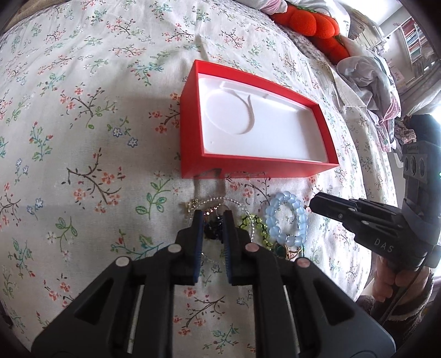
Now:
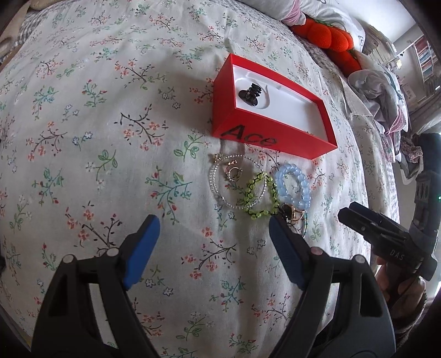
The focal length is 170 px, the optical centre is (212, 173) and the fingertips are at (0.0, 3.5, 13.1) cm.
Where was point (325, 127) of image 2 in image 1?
[324, 140]
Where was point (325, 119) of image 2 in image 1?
[323, 129]
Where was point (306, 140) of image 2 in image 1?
[301, 166]
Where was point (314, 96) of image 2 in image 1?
[307, 100]
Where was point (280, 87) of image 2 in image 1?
[266, 95]
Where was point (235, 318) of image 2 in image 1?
[231, 356]
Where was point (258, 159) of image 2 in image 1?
[243, 197]
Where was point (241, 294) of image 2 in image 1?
[235, 337]
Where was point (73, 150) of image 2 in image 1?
[30, 220]
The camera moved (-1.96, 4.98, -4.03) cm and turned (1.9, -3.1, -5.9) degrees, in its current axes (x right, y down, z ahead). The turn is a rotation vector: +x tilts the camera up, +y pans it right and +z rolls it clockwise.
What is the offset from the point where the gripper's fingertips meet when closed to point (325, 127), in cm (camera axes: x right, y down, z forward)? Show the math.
Match in image 1: (324, 140)
Lens distortion: too large to triangulate
Estimated depth: about 21.9 cm
Right of the camera: about 17.9 cm
Down from the camera: about -7.3 cm
From the fingertips = (right, down, depth) - fingertips = (17.9, -7.3, 21.9) - (0.0, 3.5, 13.1) = (17.9, -10.8, 8.8) cm
Between the fingers? no
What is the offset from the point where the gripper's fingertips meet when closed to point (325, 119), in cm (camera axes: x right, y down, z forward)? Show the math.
Match in image 1: (323, 129)
Lens distortion: too large to triangulate
Estimated depth: about 22.0 cm
Right of the camera: about 18.1 cm
Down from the camera: about -8.7 cm
From the fingertips = (right, down, depth) - fingertips = (18.1, -8.7, 22.0) - (0.0, 3.5, 13.1) = (18.1, -12.2, 8.9) cm
Between the fingers? no
